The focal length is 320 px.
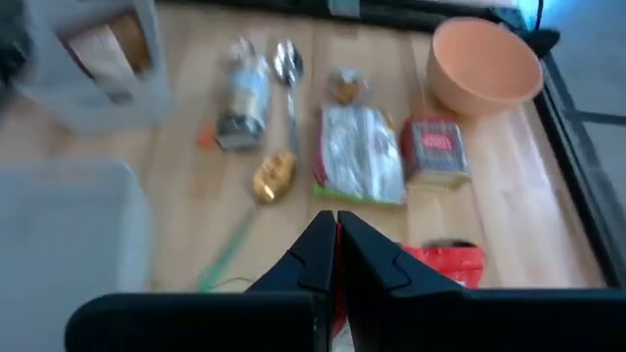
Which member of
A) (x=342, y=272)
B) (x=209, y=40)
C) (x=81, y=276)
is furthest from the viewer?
(x=209, y=40)

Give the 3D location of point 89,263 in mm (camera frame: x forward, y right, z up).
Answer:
(309, -216, -87)

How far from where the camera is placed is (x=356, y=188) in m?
0.353

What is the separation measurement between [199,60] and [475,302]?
48.7cm

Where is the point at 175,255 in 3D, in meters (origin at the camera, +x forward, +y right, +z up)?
(0.325, -0.138, -0.083)

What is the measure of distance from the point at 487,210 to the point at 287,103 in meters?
0.291

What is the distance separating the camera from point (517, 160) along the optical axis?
436 mm

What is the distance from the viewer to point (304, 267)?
0.068 meters

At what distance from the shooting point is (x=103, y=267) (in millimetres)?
309

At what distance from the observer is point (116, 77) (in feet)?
1.132

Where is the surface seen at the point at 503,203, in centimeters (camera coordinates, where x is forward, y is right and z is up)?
(40.1, 24.3, -3.7)

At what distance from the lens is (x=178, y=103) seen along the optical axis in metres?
0.414

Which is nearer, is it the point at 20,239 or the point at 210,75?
the point at 20,239

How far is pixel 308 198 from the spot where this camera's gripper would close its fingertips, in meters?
0.264

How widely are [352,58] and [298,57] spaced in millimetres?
91

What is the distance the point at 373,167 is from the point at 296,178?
9.1cm

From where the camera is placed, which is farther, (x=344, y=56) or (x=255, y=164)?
(x=344, y=56)

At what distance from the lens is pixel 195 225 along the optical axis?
343 millimetres

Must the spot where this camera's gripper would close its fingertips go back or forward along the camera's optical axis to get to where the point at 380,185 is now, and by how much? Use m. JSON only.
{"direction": "forward", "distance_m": 0.249}

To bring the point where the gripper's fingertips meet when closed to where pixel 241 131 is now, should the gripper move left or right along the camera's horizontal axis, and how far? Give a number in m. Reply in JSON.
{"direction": "left", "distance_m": 0.087}

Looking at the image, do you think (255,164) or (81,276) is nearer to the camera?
(81,276)

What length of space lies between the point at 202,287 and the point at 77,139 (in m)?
0.234

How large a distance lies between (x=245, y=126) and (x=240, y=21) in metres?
0.246

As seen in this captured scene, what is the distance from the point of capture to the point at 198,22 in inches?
19.28

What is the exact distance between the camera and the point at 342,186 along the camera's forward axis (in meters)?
0.348

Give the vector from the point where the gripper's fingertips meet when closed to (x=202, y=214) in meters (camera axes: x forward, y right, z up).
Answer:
(0.240, -0.128, -0.025)

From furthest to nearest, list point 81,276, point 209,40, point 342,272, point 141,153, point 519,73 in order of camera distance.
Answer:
point 209,40
point 519,73
point 141,153
point 81,276
point 342,272
